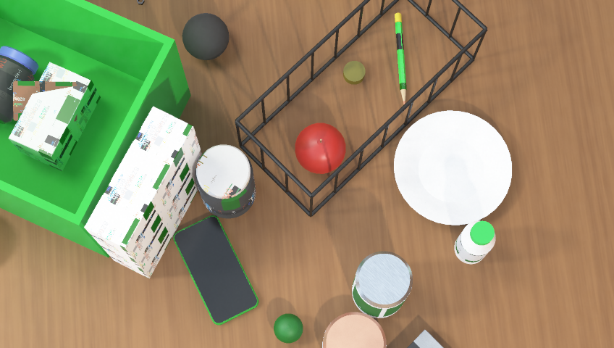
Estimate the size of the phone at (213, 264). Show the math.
Physical size ~ 14.1 cm
Opposite edges: (193, 224), (238, 315)
Apparent size = sqrt((238 - 193)**2 + (315 - 224)**2) = 102 px
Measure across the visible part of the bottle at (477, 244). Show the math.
Physical size ~ 4.4 cm
Opposite edges: (462, 231), (488, 253)
Apparent size = sqrt((488 - 462)**2 + (253 - 231)**2) = 34 px
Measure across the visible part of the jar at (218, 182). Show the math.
Physical size ~ 7.5 cm
Opposite edges: (198, 186), (253, 176)
Apparent size = sqrt((253 - 198)**2 + (186 - 176)**2) = 56 px
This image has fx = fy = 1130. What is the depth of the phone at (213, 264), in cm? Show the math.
Distance = focal length * physical size / apparent size = 1130 * 14.1 / 102 = 156.2 cm
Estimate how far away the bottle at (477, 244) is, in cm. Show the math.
Distance = focal length * physical size / apparent size = 1130 * 4.4 / 34 = 146.2 cm
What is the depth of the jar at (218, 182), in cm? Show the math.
Distance = focal length * physical size / apparent size = 1130 * 7.5 / 56 = 151.3 cm
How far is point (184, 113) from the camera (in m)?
1.625
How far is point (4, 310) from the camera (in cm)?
155.3
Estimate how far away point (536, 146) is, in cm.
161.6
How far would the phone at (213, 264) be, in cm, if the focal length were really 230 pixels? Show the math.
Distance = focal length * physical size / apparent size = 230 * 14.1 / 102 = 31.8 cm
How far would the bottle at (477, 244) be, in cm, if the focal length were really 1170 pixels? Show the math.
Distance = focal length * physical size / apparent size = 1170 * 4.4 / 34 = 151.4 cm
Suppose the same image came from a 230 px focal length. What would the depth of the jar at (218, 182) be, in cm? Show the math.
Distance = focal length * physical size / apparent size = 230 * 7.5 / 56 = 30.8 cm
